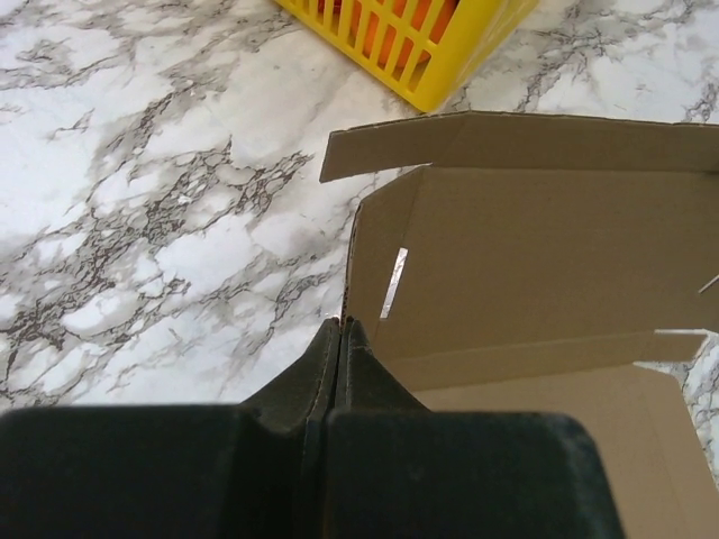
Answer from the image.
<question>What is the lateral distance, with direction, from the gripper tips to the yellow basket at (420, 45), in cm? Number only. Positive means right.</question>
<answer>+4.4</answer>
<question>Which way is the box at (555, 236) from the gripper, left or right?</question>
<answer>right</answer>
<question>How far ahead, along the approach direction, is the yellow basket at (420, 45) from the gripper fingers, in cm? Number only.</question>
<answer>21.2</answer>
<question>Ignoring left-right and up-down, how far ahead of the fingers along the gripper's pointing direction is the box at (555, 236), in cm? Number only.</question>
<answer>6.9</answer>
